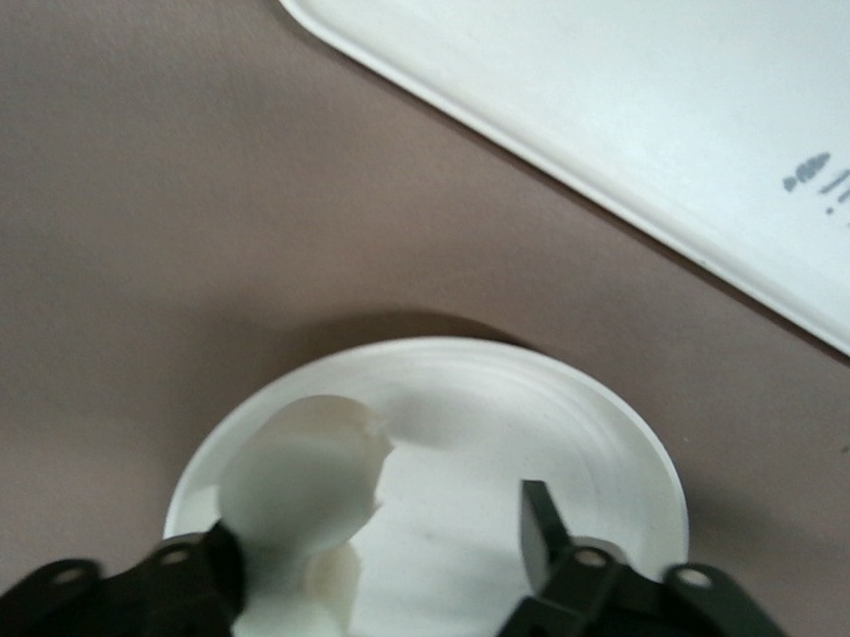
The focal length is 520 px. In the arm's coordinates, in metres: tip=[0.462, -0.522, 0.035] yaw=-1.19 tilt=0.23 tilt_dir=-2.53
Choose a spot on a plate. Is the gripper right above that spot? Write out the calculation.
Plate: at (485, 414)
Spot straight below the gripper: (397, 454)
Gap right in the picture ≈ 0.035 m
Gap up in the picture ≈ 0.016 m
Picture right, in the arm's axes = (cos(yaw), sin(yaw)) = (cos(-1.19), sin(-1.19)) = (0.372, -0.928)
Picture up, in the arm's axes = (-sin(yaw), cos(yaw)) = (0.928, 0.372)
Move = gap right * picture right + gap up * picture up = 0.035 * (0.372, -0.928) + 0.016 * (0.928, 0.372) = (0.028, -0.027) m
Target = tip + move = (0.462, -0.522) + (0.028, -0.027) = (0.490, -0.549) m
Length of the move = sqrt(0.028^2 + (-0.027)^2) = 0.039 m
Lined up (within 0.02 m)? 0.039 >= 0.02, so no
